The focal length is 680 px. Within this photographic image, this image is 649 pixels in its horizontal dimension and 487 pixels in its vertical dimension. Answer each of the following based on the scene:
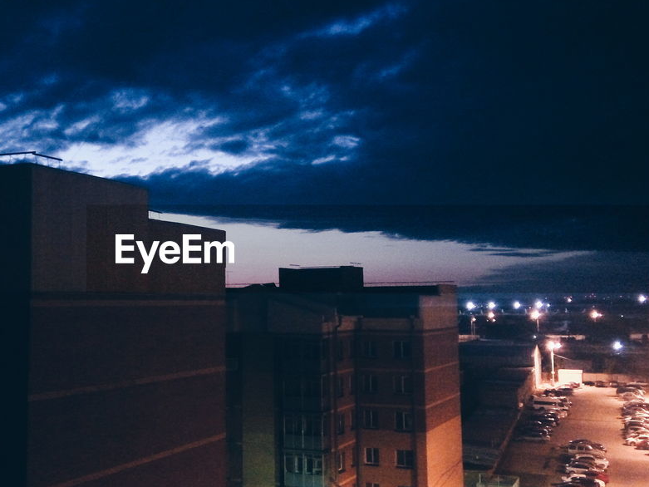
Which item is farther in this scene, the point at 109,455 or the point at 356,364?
the point at 356,364

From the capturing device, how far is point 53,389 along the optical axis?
22.6 metres

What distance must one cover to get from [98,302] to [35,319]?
3141 millimetres

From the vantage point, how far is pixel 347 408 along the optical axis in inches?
1928

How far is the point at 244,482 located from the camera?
1833 inches

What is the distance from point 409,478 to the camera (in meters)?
48.4

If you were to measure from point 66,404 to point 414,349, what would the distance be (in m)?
31.0

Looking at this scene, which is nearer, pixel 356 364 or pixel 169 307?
pixel 169 307

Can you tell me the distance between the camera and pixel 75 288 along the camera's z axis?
24047mm

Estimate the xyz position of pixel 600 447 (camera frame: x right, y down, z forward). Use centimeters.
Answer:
(3074, 2305, 8029)

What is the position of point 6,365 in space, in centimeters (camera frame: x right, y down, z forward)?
(-1077, 414, 2184)

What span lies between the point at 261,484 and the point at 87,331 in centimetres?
2608

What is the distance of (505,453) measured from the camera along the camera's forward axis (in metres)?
80.6

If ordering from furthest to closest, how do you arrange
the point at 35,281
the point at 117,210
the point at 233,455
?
the point at 233,455 > the point at 117,210 > the point at 35,281

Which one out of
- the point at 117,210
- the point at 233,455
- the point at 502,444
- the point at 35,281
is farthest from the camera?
the point at 502,444

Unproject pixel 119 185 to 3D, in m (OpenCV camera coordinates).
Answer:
(-8.33, -2.34, 26.73)

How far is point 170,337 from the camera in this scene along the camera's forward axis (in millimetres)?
29157

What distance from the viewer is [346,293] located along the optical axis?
175ft

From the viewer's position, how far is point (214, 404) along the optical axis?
3241 cm

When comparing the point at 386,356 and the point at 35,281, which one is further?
the point at 386,356

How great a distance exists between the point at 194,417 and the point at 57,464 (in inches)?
345

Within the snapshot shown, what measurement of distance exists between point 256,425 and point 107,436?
74.9 ft

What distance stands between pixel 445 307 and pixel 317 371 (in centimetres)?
1323
